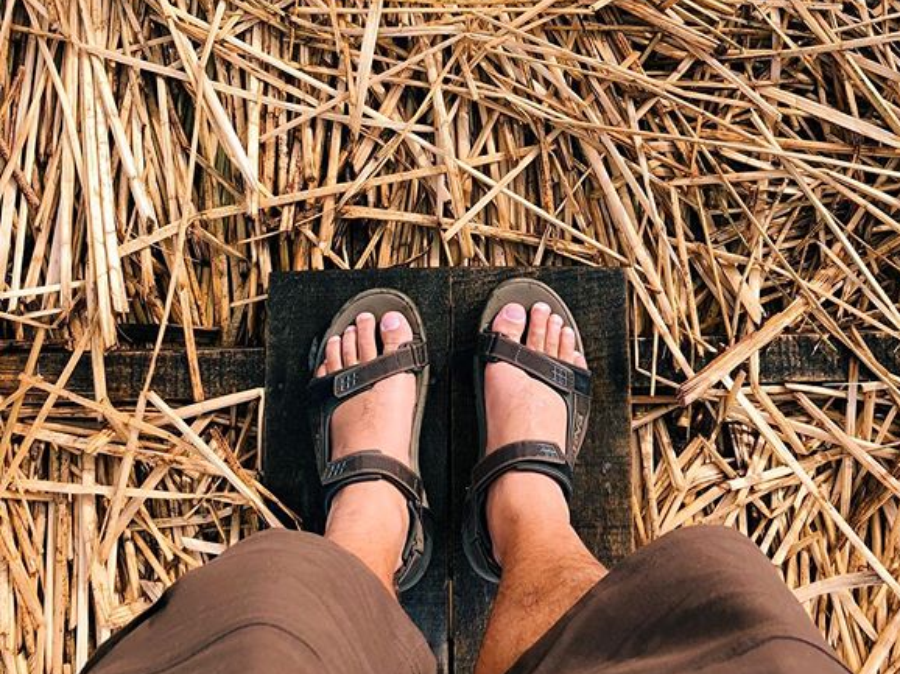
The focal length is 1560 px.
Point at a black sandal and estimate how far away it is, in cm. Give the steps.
Location: (525, 447)
Endpoints: (494, 581), (544, 285)
Apparent size = √((544 - 494)² + (581 - 285)²) = 300 px
Physical size ≈ 27.5 cm
Distance from the camera = focal length × physical size / apparent size = 1560 × 27.5 / 300 = 143.0 cm
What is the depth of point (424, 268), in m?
1.46
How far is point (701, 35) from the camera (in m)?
1.44
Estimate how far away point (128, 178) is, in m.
1.44
